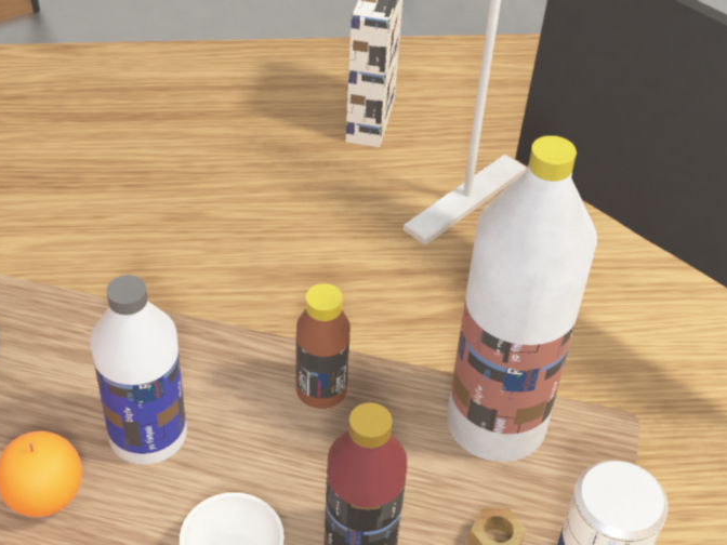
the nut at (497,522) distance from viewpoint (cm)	95
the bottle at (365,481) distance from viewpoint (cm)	84
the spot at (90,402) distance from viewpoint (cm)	103
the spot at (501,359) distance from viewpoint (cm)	91
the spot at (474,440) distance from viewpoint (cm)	100
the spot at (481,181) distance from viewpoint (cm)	124
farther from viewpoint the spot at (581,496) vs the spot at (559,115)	spot at (559,115)
